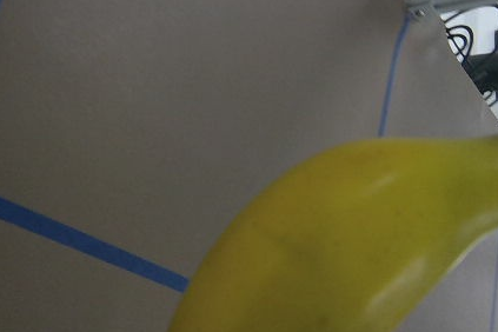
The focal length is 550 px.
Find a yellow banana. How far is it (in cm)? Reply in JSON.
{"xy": [349, 292], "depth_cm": 13.4}
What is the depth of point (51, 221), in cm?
29.2
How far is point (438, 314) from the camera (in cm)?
64.1
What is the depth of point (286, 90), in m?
0.445
